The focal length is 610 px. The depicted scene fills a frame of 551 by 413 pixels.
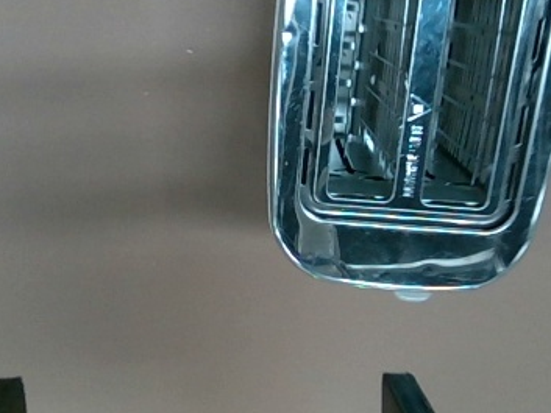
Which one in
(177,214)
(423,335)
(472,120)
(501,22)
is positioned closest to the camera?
(501,22)

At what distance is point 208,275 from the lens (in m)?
0.552

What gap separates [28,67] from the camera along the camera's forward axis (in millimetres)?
487

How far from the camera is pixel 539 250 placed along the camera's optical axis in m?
0.543

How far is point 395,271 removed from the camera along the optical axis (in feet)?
1.155

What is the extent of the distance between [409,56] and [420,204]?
82 millimetres

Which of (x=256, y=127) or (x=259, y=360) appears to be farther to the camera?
(x=259, y=360)

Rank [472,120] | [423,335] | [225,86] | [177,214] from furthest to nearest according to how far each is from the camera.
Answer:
[423,335]
[177,214]
[225,86]
[472,120]

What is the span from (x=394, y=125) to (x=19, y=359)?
0.445m

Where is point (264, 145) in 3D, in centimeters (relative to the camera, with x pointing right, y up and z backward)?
(-1.0, 5.2, -51.1)

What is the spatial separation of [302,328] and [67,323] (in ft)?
0.723

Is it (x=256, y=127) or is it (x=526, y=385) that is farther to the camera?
(x=526, y=385)

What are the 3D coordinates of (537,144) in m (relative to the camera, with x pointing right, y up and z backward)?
(0.140, 0.034, -0.328)

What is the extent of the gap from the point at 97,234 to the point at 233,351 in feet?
0.553

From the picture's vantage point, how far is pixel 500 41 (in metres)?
0.327

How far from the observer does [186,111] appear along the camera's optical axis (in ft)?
1.642

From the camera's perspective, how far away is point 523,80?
1.048ft

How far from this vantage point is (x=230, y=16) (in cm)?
47.5

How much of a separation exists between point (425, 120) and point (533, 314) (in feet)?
1.047

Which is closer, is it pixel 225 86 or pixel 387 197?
pixel 387 197

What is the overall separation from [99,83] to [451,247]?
0.312 meters

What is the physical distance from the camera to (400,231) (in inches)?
13.48

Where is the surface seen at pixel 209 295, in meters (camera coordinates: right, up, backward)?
(-0.061, -0.081, -0.559)
